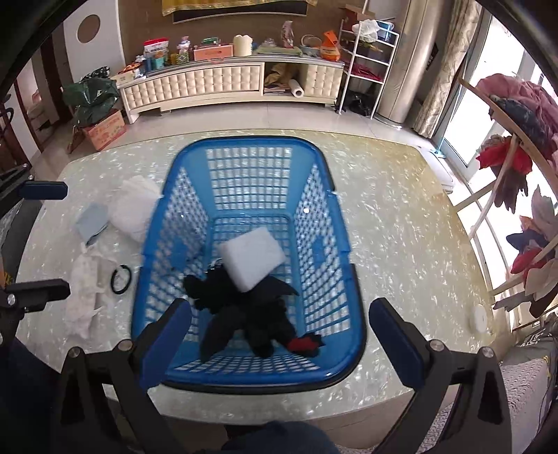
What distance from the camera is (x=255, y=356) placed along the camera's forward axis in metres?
0.22

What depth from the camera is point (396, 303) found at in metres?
0.29

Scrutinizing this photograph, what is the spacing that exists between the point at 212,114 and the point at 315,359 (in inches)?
62.38

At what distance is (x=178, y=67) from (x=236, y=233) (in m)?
1.49

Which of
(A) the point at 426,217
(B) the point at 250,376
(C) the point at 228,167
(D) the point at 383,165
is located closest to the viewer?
(B) the point at 250,376

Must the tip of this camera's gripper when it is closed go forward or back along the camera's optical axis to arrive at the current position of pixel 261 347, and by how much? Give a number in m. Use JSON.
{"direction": "forward", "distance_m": 0.071}

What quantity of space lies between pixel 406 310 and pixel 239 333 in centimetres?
25.3

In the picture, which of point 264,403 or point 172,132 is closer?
point 264,403

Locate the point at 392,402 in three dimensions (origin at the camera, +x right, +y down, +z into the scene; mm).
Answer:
(160, 236, 207)

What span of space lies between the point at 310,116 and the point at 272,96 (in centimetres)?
33.2

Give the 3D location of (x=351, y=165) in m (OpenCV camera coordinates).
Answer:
(0.157, -0.163, 0.444)

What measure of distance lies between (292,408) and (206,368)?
14.6cm

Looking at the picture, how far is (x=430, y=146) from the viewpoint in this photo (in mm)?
1401

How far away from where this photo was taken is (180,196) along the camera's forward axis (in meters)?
0.23

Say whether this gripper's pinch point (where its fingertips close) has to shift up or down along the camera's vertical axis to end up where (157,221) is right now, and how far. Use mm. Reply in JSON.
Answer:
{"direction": "up", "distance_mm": 52}

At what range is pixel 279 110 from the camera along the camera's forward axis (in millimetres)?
1374

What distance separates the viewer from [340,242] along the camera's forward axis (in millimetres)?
181

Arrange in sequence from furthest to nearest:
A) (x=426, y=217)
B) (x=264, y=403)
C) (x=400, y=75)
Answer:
(x=400, y=75) → (x=426, y=217) → (x=264, y=403)

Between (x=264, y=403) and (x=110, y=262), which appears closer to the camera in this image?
(x=264, y=403)

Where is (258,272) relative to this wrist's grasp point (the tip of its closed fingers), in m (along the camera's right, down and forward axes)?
(-0.028, 0.004, 0.116)

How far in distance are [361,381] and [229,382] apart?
0.20 m

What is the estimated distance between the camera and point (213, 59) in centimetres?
101.3

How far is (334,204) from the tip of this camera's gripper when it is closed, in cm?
11.3

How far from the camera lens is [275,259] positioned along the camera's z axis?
28.1 centimetres

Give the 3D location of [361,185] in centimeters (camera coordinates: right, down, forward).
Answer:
(16.5, -10.7, 41.2)

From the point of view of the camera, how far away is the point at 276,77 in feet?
4.40

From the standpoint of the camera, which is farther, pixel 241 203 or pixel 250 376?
pixel 241 203
